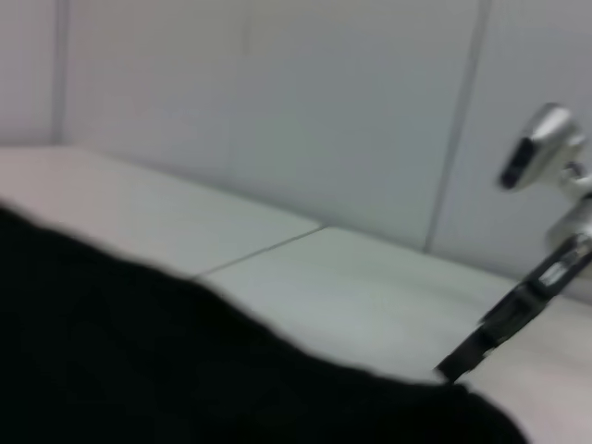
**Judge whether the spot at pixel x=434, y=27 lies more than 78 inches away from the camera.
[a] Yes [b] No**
b

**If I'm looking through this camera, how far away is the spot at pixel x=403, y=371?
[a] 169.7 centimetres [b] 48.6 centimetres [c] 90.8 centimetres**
b

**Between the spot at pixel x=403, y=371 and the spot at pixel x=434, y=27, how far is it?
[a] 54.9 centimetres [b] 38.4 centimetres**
a

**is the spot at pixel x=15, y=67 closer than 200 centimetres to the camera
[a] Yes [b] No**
a

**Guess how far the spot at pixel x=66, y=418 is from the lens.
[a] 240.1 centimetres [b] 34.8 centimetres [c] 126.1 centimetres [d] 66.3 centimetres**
b

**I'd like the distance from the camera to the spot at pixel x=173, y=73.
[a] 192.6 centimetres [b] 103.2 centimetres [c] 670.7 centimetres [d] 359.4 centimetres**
b

